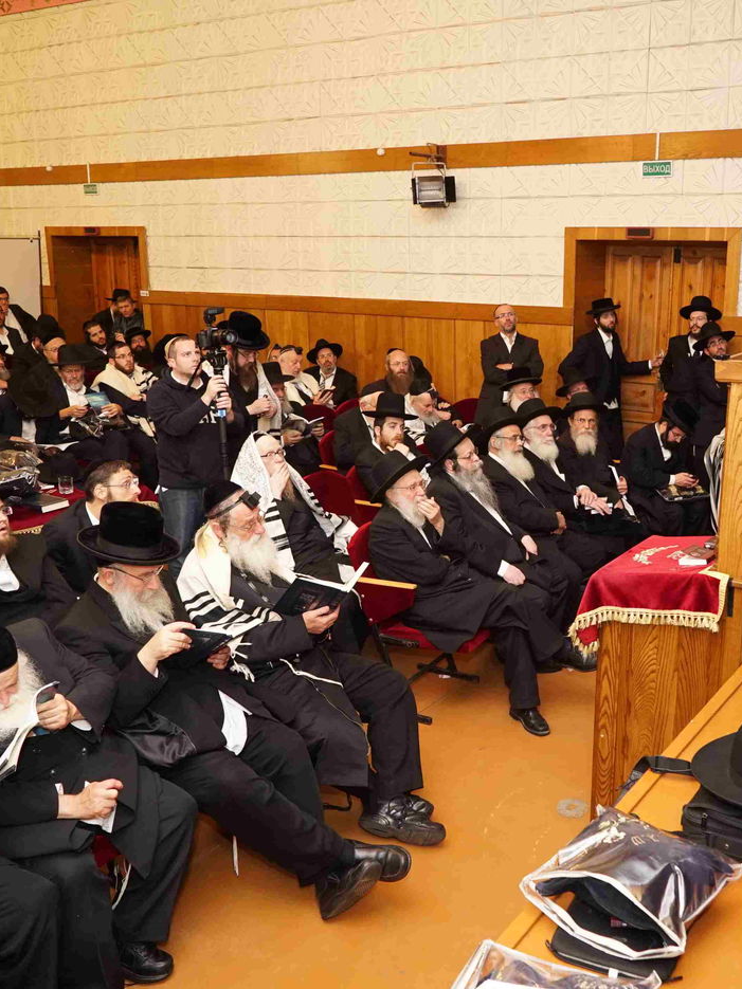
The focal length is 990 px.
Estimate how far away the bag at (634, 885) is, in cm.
221.2
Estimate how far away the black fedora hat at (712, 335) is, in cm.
642.0
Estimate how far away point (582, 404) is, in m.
6.580
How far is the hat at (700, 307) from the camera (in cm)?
662.0
